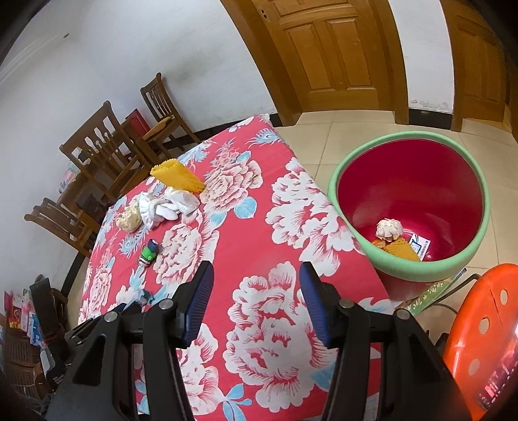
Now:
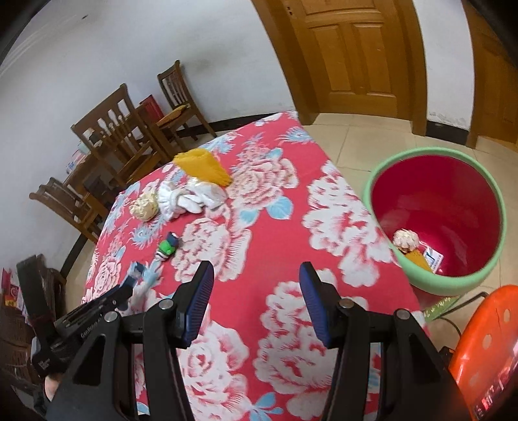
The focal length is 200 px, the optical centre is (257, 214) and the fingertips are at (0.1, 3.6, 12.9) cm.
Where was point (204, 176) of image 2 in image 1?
[177, 185]
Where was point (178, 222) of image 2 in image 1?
[158, 230]
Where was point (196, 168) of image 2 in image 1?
[169, 178]
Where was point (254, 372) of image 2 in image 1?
[224, 364]
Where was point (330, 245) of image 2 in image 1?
[291, 239]
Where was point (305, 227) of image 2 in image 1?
[267, 224]
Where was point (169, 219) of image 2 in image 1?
[150, 228]
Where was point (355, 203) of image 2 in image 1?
[317, 195]
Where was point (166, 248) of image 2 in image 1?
[147, 254]
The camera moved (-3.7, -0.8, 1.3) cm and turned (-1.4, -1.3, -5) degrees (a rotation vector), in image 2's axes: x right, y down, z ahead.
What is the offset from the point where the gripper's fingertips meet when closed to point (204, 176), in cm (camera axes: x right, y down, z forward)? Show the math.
Match in image 1: (177, 185)
Lens distortion: too large to triangulate
Depth by eye: about 30.2 cm
Right of the camera: about -8.4 cm
Down from the camera: about -5.9 cm
From the fingertips = (right, down, depth) - fingertips = (-8.4, -5.9, 30.2) - (0.1, 3.6, 12.9) = (-8.5, -9.5, 17.3) cm
If I closed now, would that point be between the fingertips? no
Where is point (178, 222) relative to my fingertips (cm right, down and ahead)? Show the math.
Match in image 1: (158, 230)
Lens distortion: too large to triangulate
Depth by eye: about 31.2 cm
Right of the camera: about -13.1 cm
Down from the camera: about 1.3 cm
From the fingertips = (right, down, depth) - fingertips = (-13.1, 1.3, 31.2) - (0.1, 3.6, 12.9) = (-13.2, -2.3, 18.3) cm
If I closed now, would that point be between the fingertips? no
